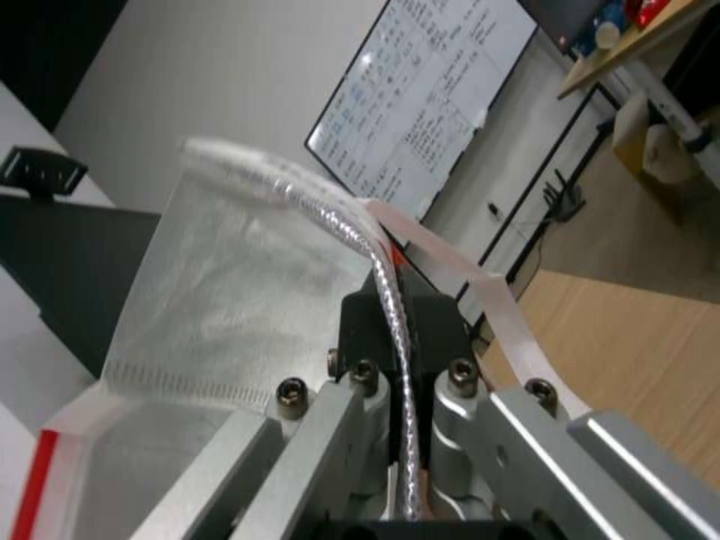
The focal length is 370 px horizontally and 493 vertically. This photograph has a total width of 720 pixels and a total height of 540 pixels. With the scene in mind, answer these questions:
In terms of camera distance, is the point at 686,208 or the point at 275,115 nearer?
the point at 686,208

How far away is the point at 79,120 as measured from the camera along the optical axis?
250.4 centimetres

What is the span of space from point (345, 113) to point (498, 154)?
1.197m

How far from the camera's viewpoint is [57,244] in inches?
32.26

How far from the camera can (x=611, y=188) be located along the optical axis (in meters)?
2.253

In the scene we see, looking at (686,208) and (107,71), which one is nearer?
(686,208)

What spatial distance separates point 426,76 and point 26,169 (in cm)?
210.0

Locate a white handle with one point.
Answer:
(480,285)

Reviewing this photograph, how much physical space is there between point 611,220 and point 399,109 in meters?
1.361

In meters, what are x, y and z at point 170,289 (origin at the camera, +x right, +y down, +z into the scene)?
(-0.094, 0.007, 0.179)

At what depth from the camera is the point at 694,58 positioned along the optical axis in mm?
1019

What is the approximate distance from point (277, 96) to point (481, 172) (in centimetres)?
154.6

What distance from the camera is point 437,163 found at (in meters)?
2.451

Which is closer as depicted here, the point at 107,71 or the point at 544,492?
the point at 544,492

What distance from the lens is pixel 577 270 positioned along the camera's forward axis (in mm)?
2087

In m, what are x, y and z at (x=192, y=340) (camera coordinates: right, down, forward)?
(-0.086, 0.027, 0.186)

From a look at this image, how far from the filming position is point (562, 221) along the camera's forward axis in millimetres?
2581

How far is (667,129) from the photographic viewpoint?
132.7cm
